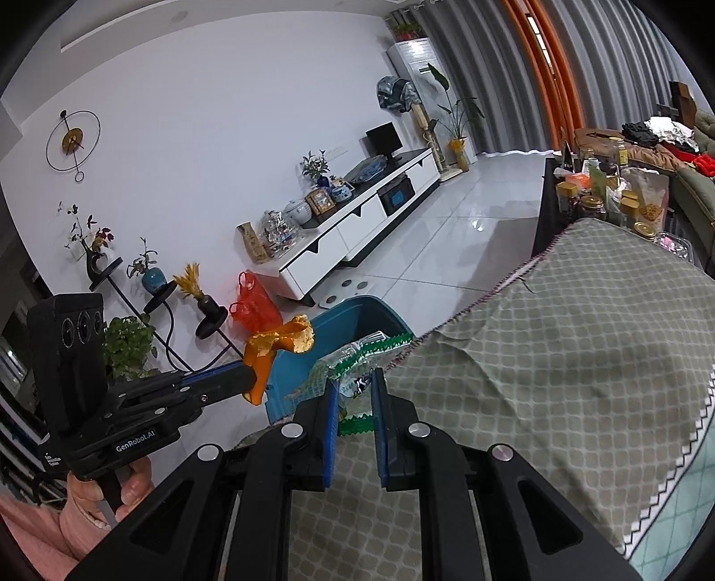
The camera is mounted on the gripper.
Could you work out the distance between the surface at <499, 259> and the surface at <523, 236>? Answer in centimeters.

29 centimeters or so.

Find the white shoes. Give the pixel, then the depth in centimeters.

I can't tell, because I don't see any white shoes.

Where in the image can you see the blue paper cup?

I can't answer that: there isn't a blue paper cup in the photo.

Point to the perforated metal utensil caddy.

I can't tell, because I don't see any perforated metal utensil caddy.

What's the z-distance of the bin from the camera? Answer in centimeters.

I'd say 42 centimeters.

